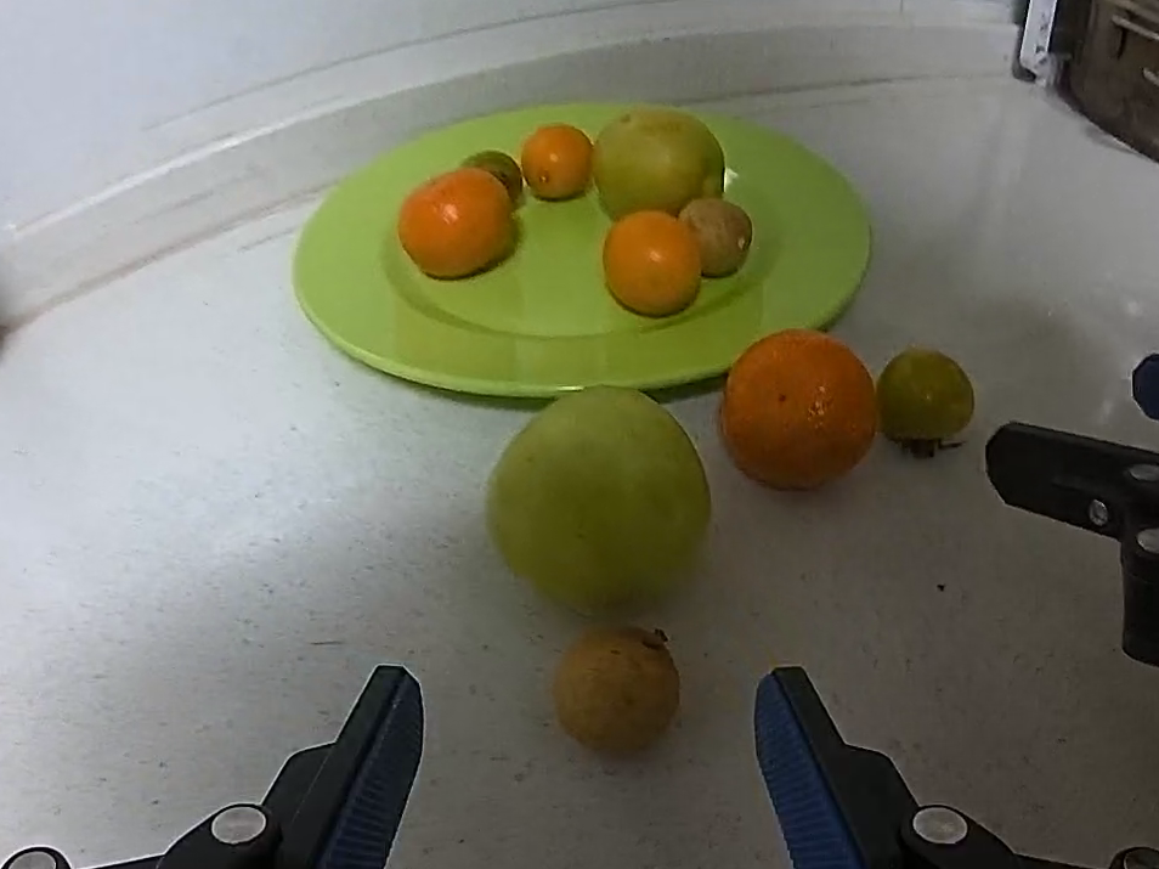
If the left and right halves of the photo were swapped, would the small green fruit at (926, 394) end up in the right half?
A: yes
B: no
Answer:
B
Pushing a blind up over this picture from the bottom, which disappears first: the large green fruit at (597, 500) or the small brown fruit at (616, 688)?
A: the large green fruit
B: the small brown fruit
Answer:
B
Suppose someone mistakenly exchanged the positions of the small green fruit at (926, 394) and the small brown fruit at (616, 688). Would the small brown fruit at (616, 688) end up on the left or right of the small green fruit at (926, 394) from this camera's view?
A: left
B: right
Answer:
B
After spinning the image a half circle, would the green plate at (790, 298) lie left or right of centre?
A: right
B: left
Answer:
B
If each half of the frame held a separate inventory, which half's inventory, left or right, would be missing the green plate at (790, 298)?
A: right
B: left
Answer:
B
